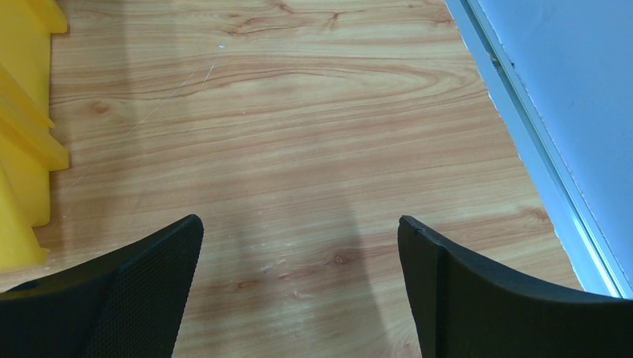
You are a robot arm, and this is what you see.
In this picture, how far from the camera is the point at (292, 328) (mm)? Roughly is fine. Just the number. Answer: 170
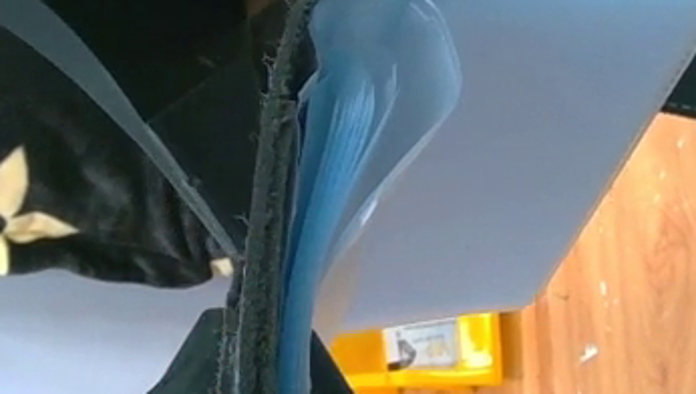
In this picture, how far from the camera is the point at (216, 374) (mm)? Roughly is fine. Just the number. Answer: 114
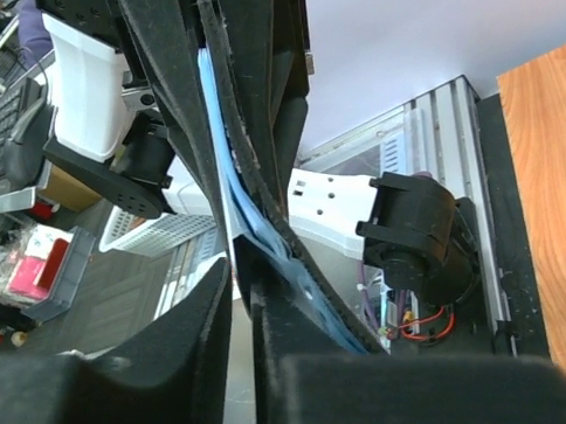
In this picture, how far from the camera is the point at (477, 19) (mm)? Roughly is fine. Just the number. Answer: 615
